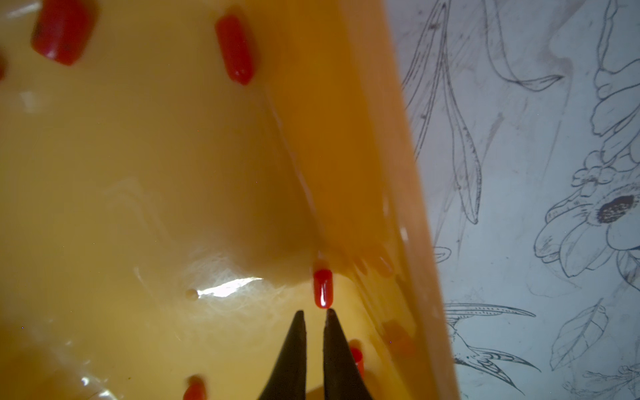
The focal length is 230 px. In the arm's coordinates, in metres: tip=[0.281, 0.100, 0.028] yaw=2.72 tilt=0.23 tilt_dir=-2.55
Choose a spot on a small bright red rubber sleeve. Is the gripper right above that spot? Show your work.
Small bright red rubber sleeve: at (322, 289)
Where the gripper would land: (311, 295)
Offset right in the picture ~ 0.006 m
Offset up in the picture ~ 0.005 m
Picture right, in the arm's axes = (cos(yaw), sin(yaw)) = (cos(2.72), sin(2.72)) = (-0.912, 0.409)
Picture up, in the arm's axes = (-sin(yaw), cos(yaw)) = (-0.409, -0.912)
Move = offset right * picture right + offset up * picture up = 0.006 * (-0.912, 0.409) + 0.005 * (-0.409, -0.912) = (-0.008, -0.002) m
Target = tip + move = (0.281, 0.100) + (-0.008, -0.002) = (0.273, 0.098) m
Distance to move = sqrt((-0.008)**2 + (-0.002)**2) = 0.008 m
Lined up (within 0.02 m)? 0.008 < 0.02, so yes
